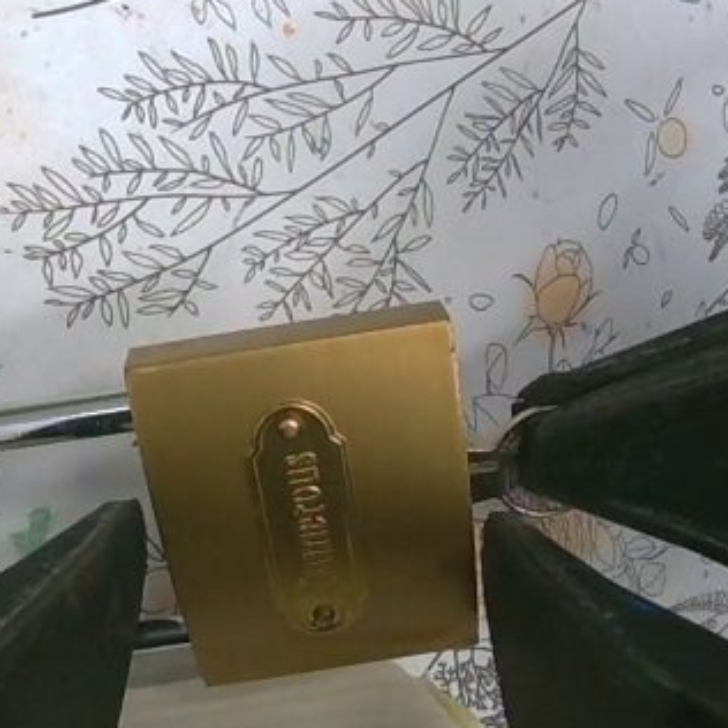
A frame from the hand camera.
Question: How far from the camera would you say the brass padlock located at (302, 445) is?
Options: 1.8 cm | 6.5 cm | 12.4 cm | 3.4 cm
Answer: 12.4 cm

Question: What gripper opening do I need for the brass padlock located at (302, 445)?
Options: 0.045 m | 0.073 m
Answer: 0.045 m

